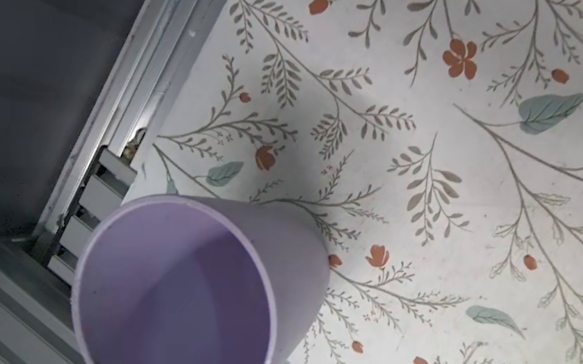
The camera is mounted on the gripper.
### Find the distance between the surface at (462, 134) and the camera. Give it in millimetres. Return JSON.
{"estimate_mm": 234}

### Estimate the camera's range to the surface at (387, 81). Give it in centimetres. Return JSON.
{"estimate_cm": 25}

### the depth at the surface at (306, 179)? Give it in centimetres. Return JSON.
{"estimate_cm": 27}

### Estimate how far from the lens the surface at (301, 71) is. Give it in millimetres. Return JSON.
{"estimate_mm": 267}

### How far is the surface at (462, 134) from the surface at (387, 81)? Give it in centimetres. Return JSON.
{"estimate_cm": 5}

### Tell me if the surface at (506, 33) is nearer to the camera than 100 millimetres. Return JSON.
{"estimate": false}

